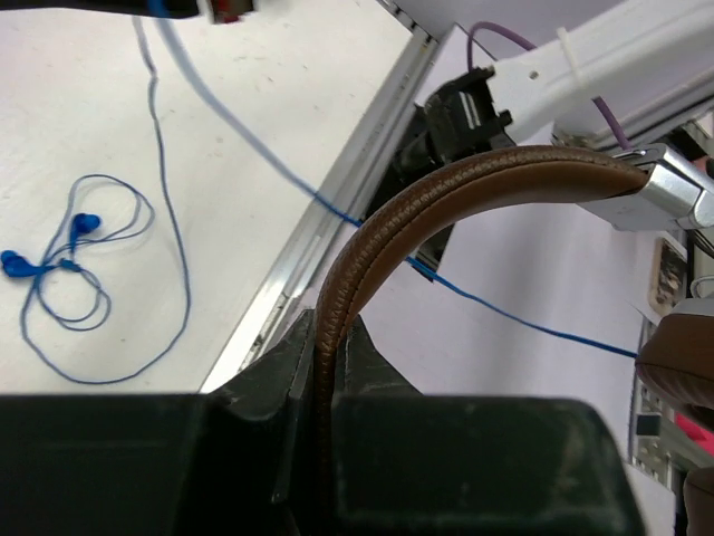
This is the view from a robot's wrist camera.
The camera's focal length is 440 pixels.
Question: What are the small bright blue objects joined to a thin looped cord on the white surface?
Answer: Earbuds

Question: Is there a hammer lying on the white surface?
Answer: No, there is no hammer on the white surface.

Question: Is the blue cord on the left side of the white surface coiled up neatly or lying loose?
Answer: It is lying loose in untidy loops.

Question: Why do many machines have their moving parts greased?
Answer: Grease reduces friction and wear between parts that rub together.

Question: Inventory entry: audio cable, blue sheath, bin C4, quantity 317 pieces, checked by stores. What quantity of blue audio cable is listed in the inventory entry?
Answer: 317 pieces

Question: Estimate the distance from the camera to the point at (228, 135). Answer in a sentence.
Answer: In camera coordinates, the point at (228, 135) has a depth of 42.5 centimeters.

